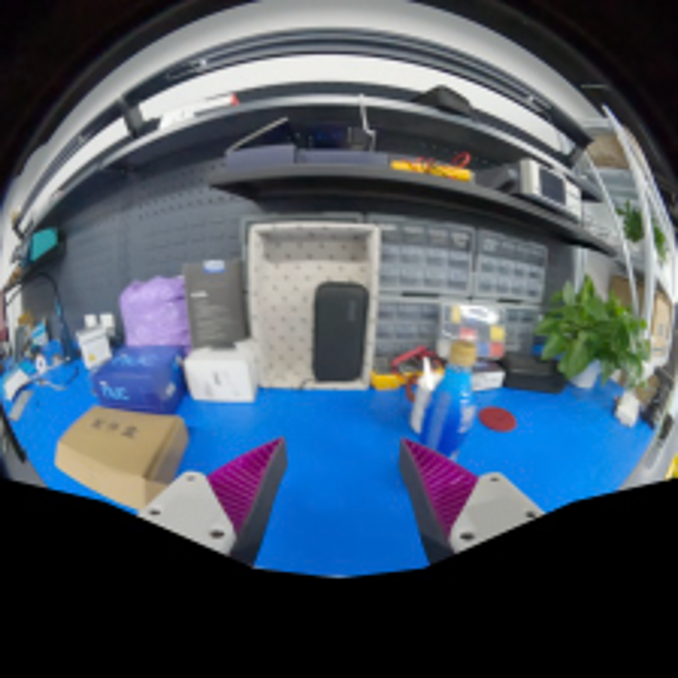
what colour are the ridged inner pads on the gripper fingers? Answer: They're magenta-purple.
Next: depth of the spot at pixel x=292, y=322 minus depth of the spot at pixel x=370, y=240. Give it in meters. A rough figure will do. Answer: 0.11
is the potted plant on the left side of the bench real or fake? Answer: The plant is on the right; can't tell if it's real.
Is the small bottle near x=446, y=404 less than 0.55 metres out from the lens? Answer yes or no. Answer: Yes
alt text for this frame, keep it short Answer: Gripper facing a cluttered workbench
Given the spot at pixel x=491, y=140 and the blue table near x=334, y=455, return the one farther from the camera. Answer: spot at pixel x=491, y=140
